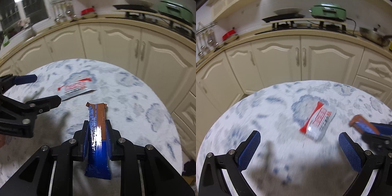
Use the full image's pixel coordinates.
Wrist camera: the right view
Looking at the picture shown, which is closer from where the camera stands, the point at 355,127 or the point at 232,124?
the point at 355,127

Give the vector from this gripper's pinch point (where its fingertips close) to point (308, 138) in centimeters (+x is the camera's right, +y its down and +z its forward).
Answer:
(1.4, 2.1, 1.6)

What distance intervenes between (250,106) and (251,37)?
685 mm

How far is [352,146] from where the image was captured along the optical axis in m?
0.07

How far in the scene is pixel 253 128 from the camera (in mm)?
163

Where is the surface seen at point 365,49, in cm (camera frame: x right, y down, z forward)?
(44.6, -32.4, 42.6)

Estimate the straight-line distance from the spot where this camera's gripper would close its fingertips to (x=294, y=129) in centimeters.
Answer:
3.3

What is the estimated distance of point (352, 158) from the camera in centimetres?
6.6

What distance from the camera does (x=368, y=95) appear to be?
19.7 centimetres

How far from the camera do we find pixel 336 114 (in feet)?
0.56

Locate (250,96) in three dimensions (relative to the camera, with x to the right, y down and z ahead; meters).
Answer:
(-0.109, -0.005, 0.226)

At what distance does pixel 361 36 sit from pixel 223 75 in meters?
1.40

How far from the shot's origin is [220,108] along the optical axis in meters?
0.85

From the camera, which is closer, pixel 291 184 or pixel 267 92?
pixel 291 184

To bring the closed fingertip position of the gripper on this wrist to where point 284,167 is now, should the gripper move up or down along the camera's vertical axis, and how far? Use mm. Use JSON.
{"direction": "down", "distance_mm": 58}

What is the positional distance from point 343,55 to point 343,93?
1.527ft

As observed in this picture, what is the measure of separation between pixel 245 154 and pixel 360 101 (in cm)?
23.9

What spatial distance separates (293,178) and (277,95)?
0.17 meters

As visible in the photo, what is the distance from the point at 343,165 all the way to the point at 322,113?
0.328 feet

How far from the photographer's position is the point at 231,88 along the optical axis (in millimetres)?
979

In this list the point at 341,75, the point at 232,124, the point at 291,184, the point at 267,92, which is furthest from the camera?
the point at 341,75

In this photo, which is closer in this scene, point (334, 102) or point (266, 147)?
point (266, 147)

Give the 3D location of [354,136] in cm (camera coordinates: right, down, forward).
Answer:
(10.5, 6.6, 13.3)

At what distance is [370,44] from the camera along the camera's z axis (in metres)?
0.38

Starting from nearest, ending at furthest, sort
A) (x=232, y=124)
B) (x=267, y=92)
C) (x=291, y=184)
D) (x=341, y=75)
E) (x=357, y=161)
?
(x=357, y=161) → (x=291, y=184) → (x=232, y=124) → (x=267, y=92) → (x=341, y=75)

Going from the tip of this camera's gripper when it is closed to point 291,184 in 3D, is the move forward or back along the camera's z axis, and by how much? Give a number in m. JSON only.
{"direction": "back", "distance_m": 0.033}

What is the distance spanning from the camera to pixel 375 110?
0.16 meters
